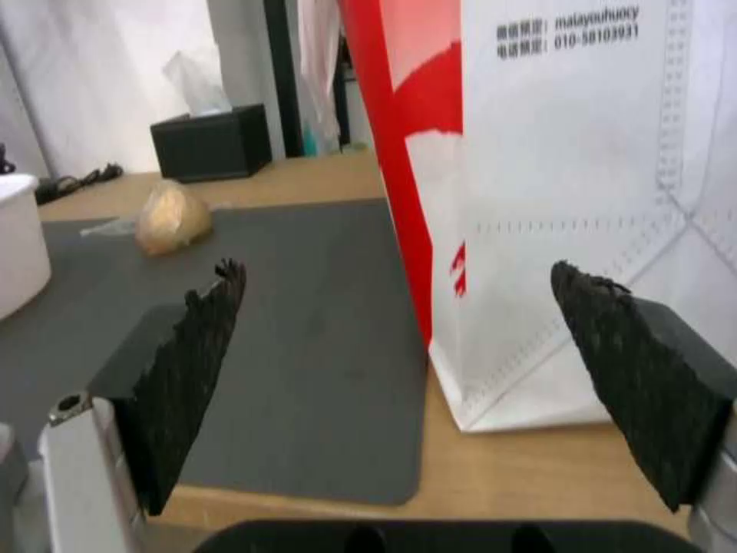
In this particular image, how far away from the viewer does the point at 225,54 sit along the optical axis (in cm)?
85.2

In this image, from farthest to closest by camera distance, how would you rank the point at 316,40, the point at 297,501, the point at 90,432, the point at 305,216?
1. the point at 305,216
2. the point at 316,40
3. the point at 297,501
4. the point at 90,432

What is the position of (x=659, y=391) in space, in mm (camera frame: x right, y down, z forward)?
(65, 19, 83)

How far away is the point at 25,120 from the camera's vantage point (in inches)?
36.28

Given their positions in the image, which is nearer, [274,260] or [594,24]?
[594,24]

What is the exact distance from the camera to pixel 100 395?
0.07 m

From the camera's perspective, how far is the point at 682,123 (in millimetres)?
175

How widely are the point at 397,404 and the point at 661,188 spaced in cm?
18.1

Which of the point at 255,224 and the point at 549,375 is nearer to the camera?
the point at 549,375

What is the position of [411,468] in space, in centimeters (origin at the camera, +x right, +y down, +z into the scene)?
(2.5, 8.6, 22.5)

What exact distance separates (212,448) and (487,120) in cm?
23.0

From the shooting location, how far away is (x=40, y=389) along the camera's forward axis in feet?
1.05

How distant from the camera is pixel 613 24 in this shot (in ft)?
0.55

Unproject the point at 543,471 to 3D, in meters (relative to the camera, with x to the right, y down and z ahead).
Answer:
(0.105, 0.087, 0.224)

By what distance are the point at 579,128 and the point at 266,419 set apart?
0.23 m

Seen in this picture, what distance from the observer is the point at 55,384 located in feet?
1.06

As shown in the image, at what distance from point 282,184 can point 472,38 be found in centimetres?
56.6

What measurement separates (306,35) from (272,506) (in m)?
0.23

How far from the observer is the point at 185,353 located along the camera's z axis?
0.294ft

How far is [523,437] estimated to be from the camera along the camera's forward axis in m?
0.24

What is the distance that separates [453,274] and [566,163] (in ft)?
0.25

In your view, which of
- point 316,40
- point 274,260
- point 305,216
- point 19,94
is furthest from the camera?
point 19,94

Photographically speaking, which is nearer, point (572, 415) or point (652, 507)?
point (652, 507)
